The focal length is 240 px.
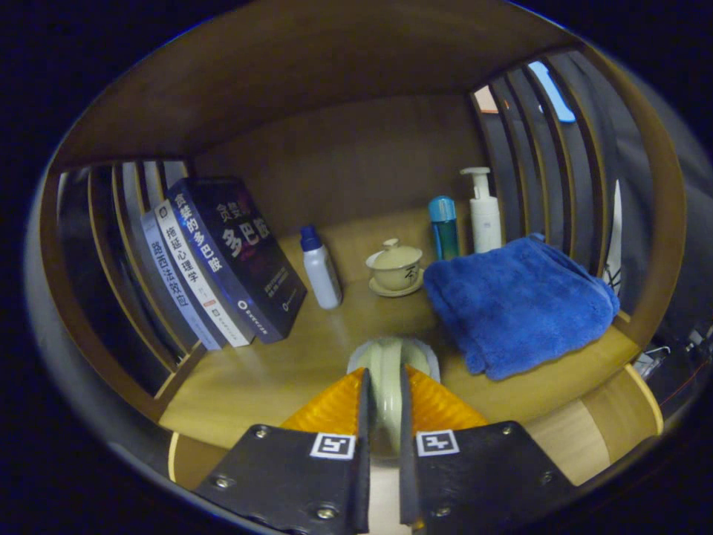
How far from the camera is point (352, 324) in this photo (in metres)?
0.305

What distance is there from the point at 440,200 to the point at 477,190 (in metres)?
0.067

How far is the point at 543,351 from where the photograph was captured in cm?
13.7

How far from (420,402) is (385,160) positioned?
1.248ft

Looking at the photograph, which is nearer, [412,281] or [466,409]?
[466,409]

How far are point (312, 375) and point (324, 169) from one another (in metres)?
0.341

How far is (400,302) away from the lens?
0.325 m

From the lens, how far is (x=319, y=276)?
0.336 m

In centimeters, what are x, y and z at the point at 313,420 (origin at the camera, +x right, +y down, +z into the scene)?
(-2.0, 7.1, 8.0)

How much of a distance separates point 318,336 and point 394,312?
105 millimetres

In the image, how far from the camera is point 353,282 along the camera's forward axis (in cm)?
43.1

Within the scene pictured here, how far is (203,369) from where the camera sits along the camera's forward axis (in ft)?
0.854

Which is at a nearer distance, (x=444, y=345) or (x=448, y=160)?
(x=444, y=345)

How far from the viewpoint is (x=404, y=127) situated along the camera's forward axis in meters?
0.334

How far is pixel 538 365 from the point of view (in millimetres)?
150

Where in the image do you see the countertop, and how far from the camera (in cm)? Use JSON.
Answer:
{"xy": [261, 378], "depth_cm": 23.4}

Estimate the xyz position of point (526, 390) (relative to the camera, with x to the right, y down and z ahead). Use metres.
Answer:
(0.132, 0.112, 0.133)

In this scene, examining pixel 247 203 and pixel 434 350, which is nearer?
pixel 434 350
